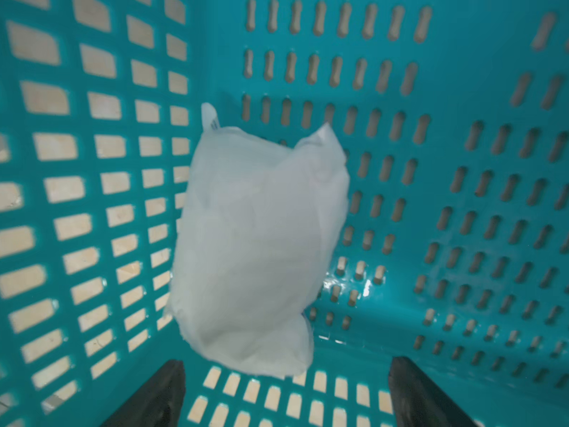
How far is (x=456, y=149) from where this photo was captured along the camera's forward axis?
0.105 m

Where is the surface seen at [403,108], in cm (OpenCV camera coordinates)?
(5.1, -4.1, 10.5)

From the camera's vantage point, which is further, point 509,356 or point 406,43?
point 509,356

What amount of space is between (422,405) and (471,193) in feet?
0.276

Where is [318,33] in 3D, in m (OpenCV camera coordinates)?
(0.014, -0.070, 0.105)

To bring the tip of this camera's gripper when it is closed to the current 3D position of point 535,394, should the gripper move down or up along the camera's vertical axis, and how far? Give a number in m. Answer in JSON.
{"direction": "down", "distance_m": 0.035}

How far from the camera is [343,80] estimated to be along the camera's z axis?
10.8 cm

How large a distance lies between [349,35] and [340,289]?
0.115 metres

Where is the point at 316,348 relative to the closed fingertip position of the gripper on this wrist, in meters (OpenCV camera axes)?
(0.020, 0.023, 0.054)

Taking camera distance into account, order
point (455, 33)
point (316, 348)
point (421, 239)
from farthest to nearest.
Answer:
point (316, 348) > point (421, 239) > point (455, 33)

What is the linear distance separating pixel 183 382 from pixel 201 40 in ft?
0.447

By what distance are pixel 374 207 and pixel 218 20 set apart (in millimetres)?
107

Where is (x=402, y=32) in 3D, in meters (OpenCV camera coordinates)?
(0.046, -0.066, 0.098)

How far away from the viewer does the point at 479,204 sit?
10.9 centimetres

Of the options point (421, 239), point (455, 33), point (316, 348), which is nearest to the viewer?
point (455, 33)

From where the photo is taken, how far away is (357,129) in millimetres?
112

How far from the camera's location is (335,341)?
147mm

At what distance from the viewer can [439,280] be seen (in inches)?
4.82

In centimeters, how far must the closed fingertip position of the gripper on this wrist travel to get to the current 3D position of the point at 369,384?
7.2

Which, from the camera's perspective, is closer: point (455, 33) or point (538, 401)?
point (455, 33)

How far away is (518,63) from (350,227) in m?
0.086

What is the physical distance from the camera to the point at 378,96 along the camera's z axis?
4.20 inches

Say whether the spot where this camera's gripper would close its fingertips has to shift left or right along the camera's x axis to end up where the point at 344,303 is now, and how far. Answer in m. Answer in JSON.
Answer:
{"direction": "right", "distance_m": 0.035}

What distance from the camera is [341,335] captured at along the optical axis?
14.6cm

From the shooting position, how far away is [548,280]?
4.39 inches
